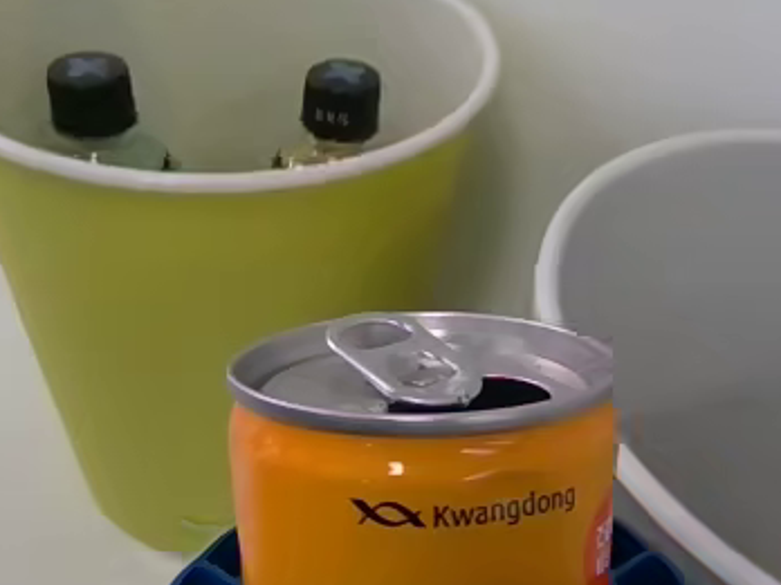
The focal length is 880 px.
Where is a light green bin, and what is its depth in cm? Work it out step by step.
Pixel: (135, 312)
Opposite edges: (13, 296), (493, 89)
Size in pixels = sqrt((493 - 13)^2 + (296 - 89)^2) = 523 px
Physical size ≈ 18.6 cm
Depth = focal length * physical size / size in pixels = 880 * 18.6 / 523 = 31.3 cm
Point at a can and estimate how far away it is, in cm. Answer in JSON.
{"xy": [427, 556], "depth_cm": 9.9}
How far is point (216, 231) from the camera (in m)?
0.259
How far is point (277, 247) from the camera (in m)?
0.270
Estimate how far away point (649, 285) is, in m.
0.296
